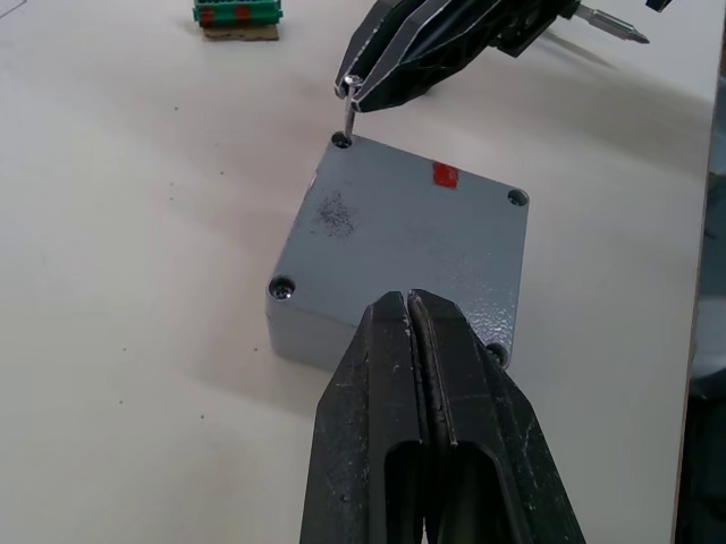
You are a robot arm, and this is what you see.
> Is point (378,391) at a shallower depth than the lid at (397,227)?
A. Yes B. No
A
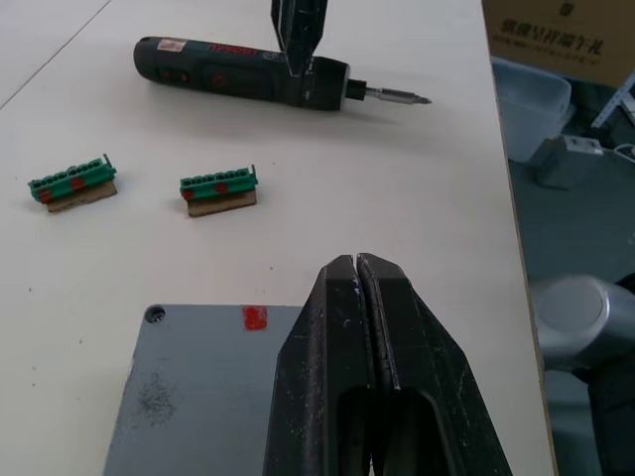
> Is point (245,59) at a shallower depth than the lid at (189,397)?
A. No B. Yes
A
